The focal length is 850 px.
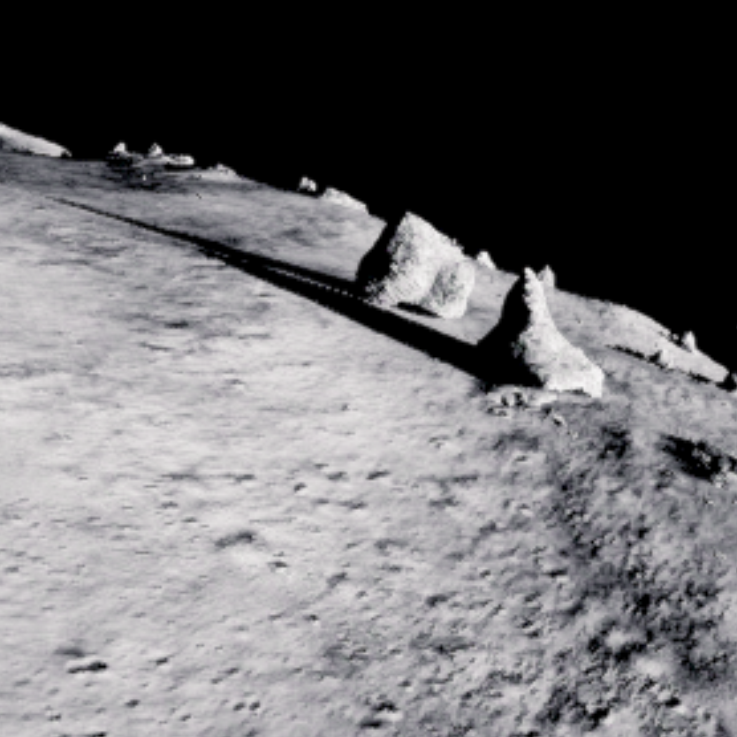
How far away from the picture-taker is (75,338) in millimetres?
31511

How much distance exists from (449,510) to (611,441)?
46.2 ft

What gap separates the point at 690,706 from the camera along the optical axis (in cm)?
2351

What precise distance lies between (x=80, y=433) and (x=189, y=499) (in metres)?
3.84

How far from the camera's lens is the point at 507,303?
48.3 meters

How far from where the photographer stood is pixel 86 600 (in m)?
18.5

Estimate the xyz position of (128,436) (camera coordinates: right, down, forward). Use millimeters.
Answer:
(-7310, 1959, 26496)

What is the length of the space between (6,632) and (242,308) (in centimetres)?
2805

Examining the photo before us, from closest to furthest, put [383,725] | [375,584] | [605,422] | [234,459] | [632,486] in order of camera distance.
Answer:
[383,725], [375,584], [234,459], [632,486], [605,422]

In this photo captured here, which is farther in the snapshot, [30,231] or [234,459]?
[30,231]

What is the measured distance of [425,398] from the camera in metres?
39.9

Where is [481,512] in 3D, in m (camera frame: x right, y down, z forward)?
(4.12, 5.10, 31.26)

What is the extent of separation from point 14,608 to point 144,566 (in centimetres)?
387

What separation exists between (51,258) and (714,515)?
31464mm

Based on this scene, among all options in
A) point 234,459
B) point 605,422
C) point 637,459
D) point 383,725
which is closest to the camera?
point 383,725

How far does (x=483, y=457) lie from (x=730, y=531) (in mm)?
10480

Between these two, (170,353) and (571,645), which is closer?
(571,645)

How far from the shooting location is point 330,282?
192 ft

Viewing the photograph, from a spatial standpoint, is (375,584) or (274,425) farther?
(274,425)

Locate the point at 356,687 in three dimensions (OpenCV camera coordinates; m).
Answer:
(-0.23, 6.99, 19.64)

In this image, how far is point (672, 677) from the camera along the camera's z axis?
971 inches

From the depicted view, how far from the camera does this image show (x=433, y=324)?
54.9 m

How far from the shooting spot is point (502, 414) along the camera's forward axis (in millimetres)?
41008
